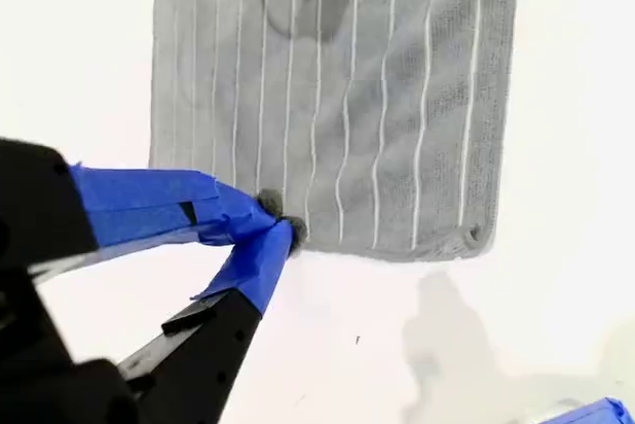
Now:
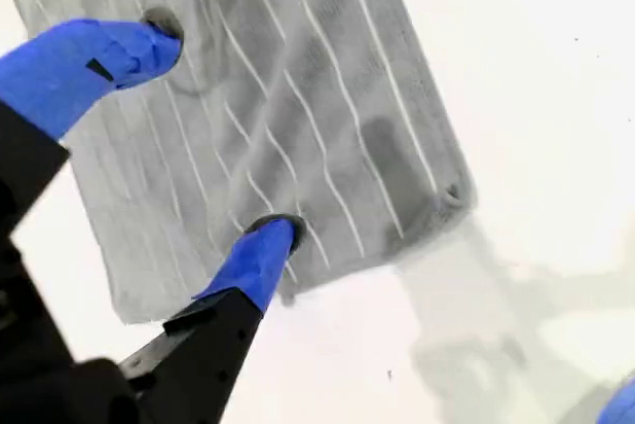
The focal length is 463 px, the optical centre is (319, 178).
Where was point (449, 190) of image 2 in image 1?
[471, 230]
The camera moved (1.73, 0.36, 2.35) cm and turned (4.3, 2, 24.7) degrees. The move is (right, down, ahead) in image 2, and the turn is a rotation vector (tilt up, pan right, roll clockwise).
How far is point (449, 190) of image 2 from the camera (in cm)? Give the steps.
Match in image 1: (471, 230)
Lens distortion: small
Corrected for the turn = (471, 230) rotated by (-4.3, -2, -24.7) degrees = (470, 199)
Parallax in x = 470 - 449 = 21 px
Pixels from centre = 470 - 319 = 151 px
Depth = (focal length × move right - pixels from centre × move ahead) / parallax = (463 × 1.73 - 151 × 2.35) / 21 = (800.99 - 354.85) / 21 = 446.14 / 21 = 21.2 cm
